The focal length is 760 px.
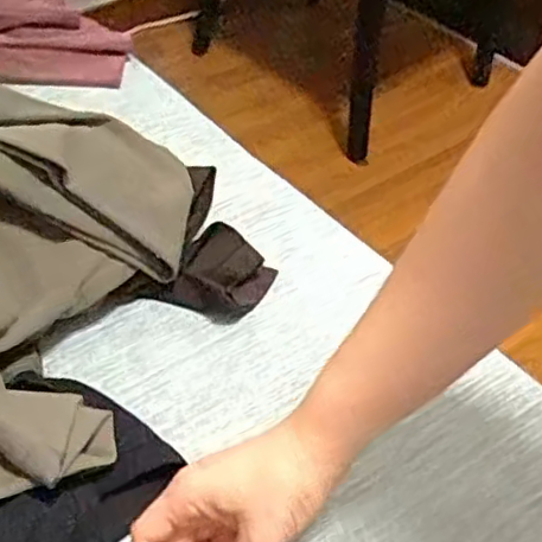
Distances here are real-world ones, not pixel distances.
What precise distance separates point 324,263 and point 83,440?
0.27 metres

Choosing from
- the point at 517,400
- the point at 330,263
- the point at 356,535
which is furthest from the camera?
the point at 330,263

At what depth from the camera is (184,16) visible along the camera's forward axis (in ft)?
5.97

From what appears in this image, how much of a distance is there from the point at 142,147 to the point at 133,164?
0.03 metres

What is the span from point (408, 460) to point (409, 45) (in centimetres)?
134.9

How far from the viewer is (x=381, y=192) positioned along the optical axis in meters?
1.39

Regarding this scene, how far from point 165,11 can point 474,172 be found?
5.270 feet

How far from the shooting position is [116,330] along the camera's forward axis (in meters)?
0.57

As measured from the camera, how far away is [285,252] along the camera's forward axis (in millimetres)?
644

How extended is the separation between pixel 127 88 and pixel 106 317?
0.32 metres

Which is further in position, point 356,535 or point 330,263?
point 330,263

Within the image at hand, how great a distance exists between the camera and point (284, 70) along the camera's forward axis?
1652mm

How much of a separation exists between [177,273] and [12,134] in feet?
0.53

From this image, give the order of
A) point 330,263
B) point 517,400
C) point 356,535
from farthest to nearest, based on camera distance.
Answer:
point 330,263
point 517,400
point 356,535

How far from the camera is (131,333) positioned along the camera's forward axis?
1.864 ft

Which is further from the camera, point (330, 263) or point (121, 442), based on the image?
point (330, 263)

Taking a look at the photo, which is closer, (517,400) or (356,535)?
(356,535)

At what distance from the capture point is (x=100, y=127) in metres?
0.58

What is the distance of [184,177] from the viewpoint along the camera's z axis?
634 millimetres

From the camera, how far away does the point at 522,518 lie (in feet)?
1.60

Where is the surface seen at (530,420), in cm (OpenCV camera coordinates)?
(17.6, 10.4, 54.8)

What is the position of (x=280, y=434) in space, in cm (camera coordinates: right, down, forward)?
(0.4, 8.5, 39.7)

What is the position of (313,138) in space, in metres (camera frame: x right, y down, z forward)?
(0.078, -0.258, 1.528)
